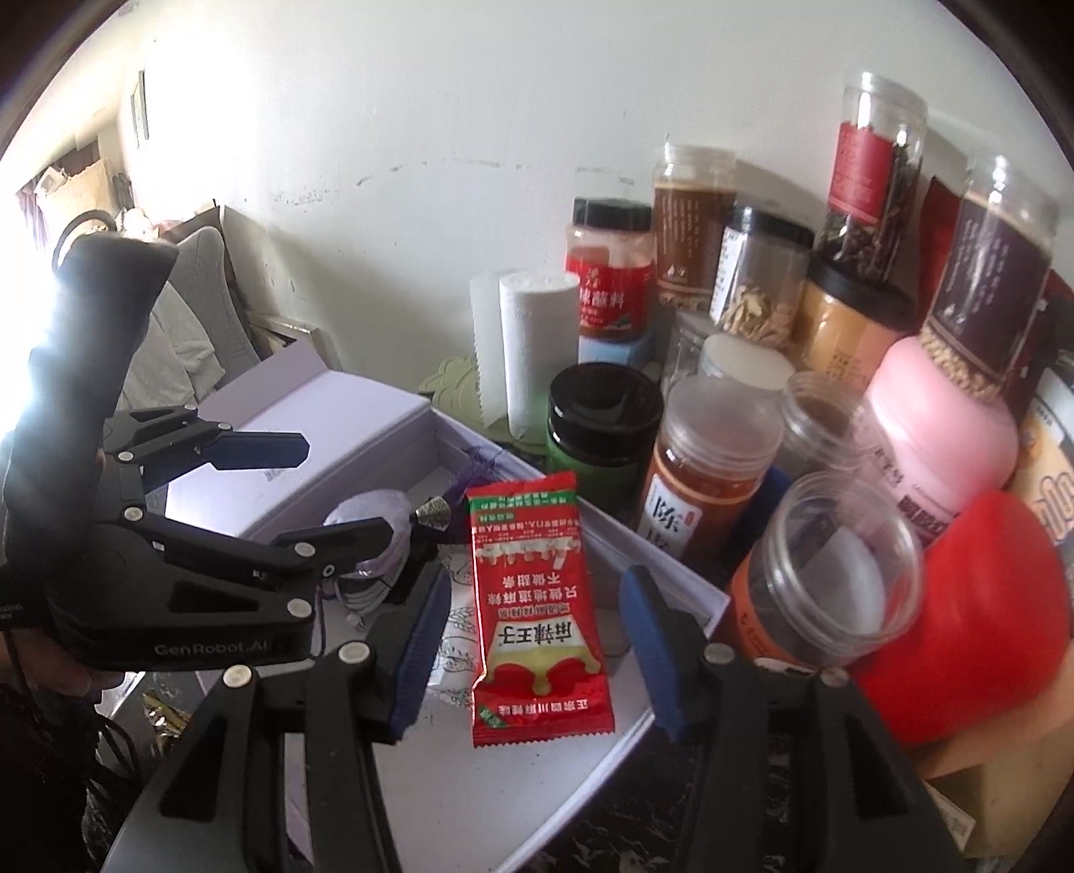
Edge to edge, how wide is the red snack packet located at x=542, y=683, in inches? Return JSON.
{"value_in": 2.0}

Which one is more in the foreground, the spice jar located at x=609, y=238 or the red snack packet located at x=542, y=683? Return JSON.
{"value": "red snack packet"}

